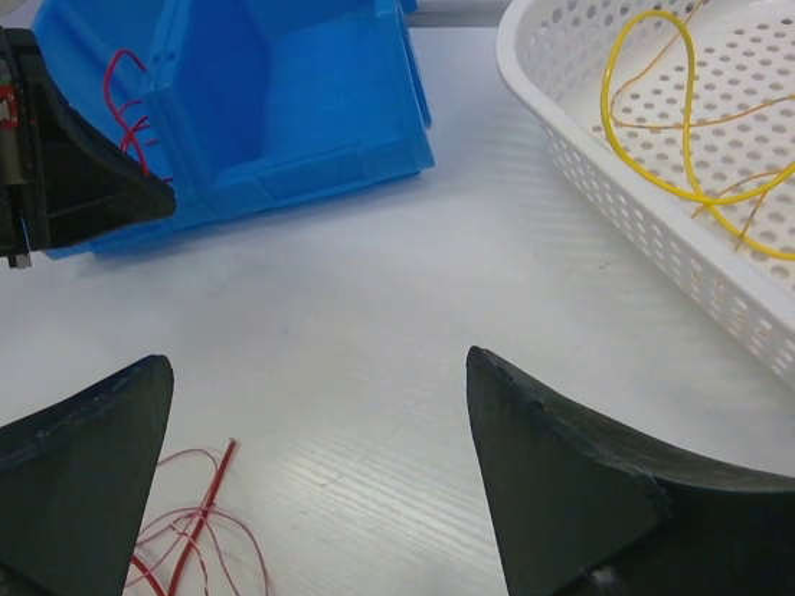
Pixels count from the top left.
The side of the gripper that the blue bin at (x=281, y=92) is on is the left.
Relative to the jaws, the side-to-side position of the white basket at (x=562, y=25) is fourteen centimetres right.
